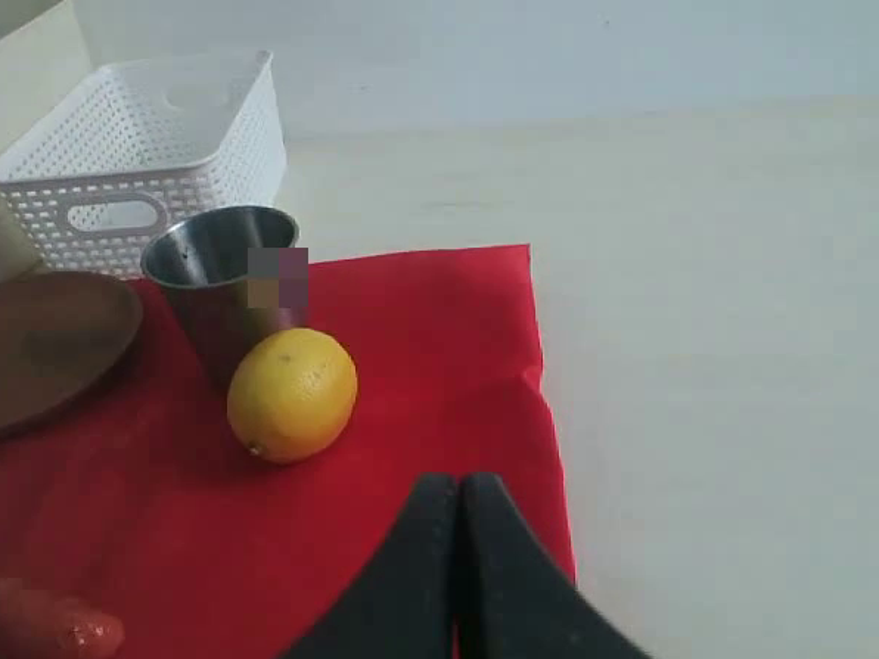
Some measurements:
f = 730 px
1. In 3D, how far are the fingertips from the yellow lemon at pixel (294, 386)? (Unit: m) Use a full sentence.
The straight-line distance between the gripper tips and the yellow lemon at pixel (294, 386) is 0.213 m.
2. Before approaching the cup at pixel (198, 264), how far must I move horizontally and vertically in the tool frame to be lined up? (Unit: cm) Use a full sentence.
It's 13.7 cm to the left and 3.5 cm down in the gripper's frame.
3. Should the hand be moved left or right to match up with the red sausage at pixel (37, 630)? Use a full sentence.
In this image, the red sausage at pixel (37, 630) sits on the gripper's left.
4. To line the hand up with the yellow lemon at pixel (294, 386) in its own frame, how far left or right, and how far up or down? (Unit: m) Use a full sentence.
The gripper should go 0.069 m to the left and 0.065 m down.
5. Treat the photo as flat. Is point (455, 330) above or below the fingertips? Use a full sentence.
In the photo, point (455, 330) is above the fingertips.
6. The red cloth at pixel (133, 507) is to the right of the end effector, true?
No.
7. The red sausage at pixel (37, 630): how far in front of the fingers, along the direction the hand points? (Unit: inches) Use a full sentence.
The remaining forward travel before the fingers are even with the red sausage at pixel (37, 630) is 4.4 in.
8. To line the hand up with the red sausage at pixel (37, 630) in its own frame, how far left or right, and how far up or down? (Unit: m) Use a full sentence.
Move the gripper 0.152 m to the left and 0.125 m down.
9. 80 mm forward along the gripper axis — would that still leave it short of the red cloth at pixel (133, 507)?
Yes.
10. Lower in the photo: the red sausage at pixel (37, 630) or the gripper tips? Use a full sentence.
In the photo, the red sausage at pixel (37, 630) appears lower than the gripper tips.
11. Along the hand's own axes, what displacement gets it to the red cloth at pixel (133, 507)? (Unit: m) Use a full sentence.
Shift 0.145 m to the left, 0.122 m down and 0.185 m forward.
